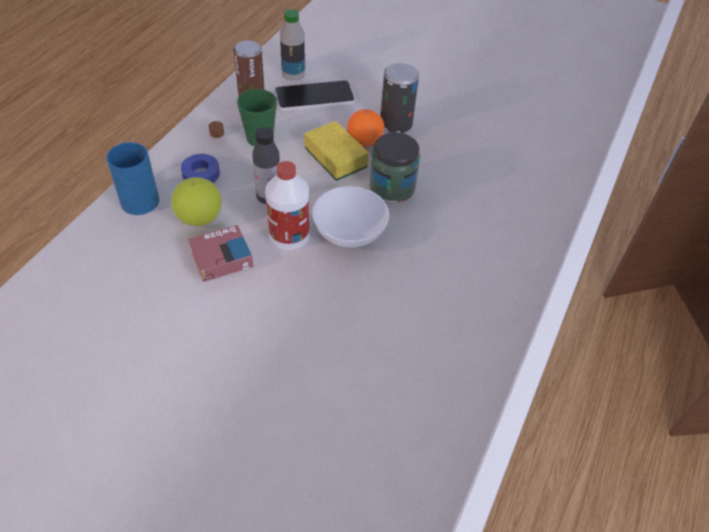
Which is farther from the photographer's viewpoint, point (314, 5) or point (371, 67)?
point (314, 5)

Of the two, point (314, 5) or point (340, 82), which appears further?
point (314, 5)

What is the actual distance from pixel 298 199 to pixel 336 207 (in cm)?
13.6

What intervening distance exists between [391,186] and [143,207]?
16.73 inches

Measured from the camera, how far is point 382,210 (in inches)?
46.06

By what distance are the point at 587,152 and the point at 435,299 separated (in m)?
0.490

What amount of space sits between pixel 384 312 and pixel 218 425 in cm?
30.4

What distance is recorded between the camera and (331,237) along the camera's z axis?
1109mm

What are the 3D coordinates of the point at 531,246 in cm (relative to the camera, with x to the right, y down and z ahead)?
(30.1, -3.2, 117.3)

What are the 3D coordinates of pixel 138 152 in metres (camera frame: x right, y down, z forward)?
(-0.362, -0.191, 1.155)

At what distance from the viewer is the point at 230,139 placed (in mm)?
1319

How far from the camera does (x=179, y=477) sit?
891 mm

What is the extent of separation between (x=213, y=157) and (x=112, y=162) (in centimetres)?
18.7

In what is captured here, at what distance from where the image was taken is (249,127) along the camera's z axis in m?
1.267

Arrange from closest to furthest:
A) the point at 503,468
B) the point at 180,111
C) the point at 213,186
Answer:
the point at 503,468
the point at 213,186
the point at 180,111

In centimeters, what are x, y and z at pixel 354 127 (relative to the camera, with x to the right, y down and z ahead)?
(-0.1, -25.8, 128.0)

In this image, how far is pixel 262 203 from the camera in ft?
3.979

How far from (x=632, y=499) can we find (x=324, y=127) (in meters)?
1.310

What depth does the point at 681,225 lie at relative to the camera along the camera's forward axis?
6.745 feet

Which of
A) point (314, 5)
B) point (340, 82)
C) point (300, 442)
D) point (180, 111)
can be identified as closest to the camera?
point (300, 442)

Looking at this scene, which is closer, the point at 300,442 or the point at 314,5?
the point at 300,442

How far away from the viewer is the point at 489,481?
60.1cm

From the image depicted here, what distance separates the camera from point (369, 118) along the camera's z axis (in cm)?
127.7
